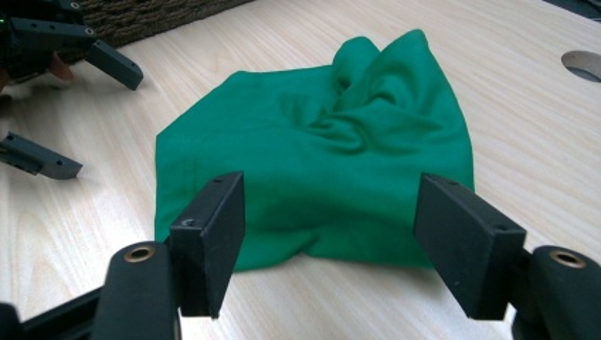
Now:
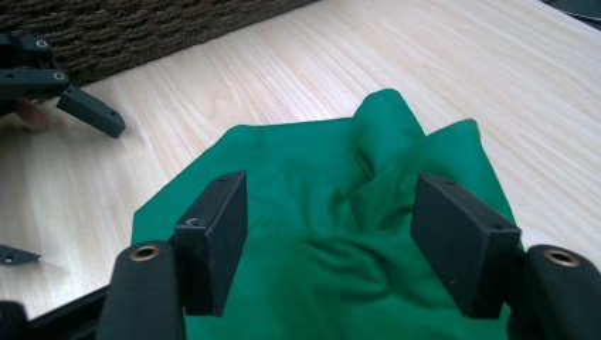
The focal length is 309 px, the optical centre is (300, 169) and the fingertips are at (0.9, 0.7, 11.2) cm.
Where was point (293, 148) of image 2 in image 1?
[285, 88]
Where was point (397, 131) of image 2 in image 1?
[367, 56]
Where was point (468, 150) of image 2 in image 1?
[417, 48]
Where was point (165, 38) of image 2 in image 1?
[171, 13]
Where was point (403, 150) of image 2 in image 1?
[371, 63]
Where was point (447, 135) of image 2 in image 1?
[401, 41]
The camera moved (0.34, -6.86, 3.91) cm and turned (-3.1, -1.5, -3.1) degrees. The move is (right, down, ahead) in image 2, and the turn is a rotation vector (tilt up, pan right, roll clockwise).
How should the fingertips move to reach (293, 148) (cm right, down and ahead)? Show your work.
Same point in image 1: (285, 88)
Lens distortion: small
Corrected for the turn = (285, 88) rotated by (3.1, 1.5, 3.1) degrees = (298, 69)
Parallax in y = 69 - 148 = -79 px
Pixels from centre = 69 - 169 = -100 px
Depth = (focal length * move down - pixels from centre * move ahead) / parallax = (309 * (-6.86) - (-100) * 3.91) / (-79) = (-2119.74 - (-391)) / (-79) = -1728.74 / (-79) = 21.9 cm
Right of the camera = (x - centre x) * depth / focal length = (293 - 300) * 21.9 / 309 = -0.5 cm
Down from the camera = (y - centre y) * depth / focal length = (148 - 169) * 21.9 / 309 = -1.5 cm
From the fingertips = (right, down, depth) - fingertips = (-0.5, -1.5, 21.9) - (0.9, 0.7, 11.2) = (-1.4, -2.2, 10.7) cm
Between the fingers? no
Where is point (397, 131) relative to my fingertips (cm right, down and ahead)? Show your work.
Same point in image 1: (367, 56)
Lens distortion: small
Corrected for the turn = (367, 56) rotated by (3.1, 1.5, 3.1) degrees = (384, 40)
Parallax in y = 40 - 131 = -91 px
Pixels from centre = 40 - 169 = -129 px
Depth = (focal length * move down - pixels from centre * move ahead) / parallax = (309 * (-6.86) - (-129) * 3.91) / (-91) = (-2119.74 - (-504.39)) / (-91) = -1615.35 / (-91) = 17.8 cm
Right of the camera = (x - centre x) * depth / focal length = (397 - 300) * 17.8 / 309 = 5.6 cm
Down from the camera = (y - centre y) * depth / focal length = (131 - 169) * 17.8 / 309 = -2.2 cm
From the fingertips = (right, down, depth) - fingertips = (5.6, -2.2, 17.8) - (0.9, 0.7, 11.2) = (4.7, -2.9, 6.6) cm
Between the fingers? no
